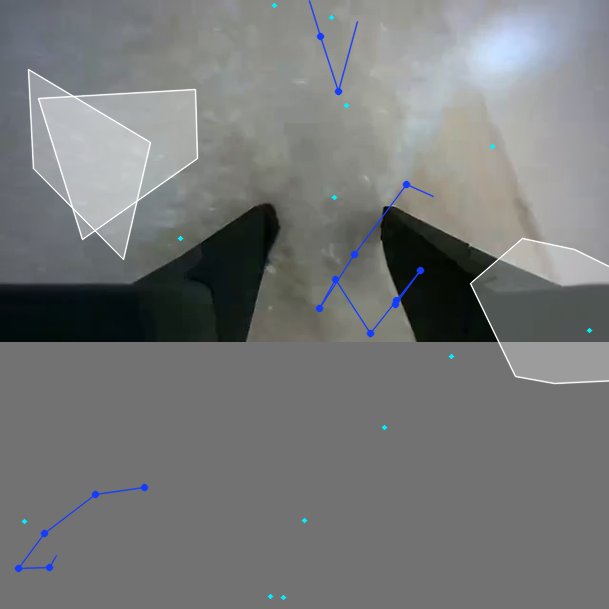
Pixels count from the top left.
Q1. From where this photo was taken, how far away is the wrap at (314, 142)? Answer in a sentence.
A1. The depth is 4.0 in.

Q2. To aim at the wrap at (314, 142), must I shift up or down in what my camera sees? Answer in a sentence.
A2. The answer is up.

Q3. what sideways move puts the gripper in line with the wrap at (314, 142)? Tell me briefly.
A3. 0.3 in left, more or less.

